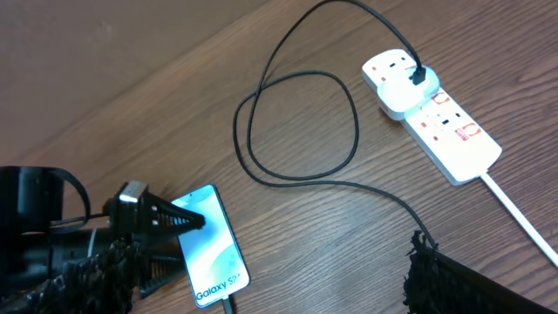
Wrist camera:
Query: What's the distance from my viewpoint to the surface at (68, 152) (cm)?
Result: about 58 cm
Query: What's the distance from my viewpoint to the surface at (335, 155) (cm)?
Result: about 40 cm
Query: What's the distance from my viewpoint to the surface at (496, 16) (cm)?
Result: about 40 cm
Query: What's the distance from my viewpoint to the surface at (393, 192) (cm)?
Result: about 36 cm
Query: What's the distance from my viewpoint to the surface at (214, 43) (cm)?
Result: about 56 cm
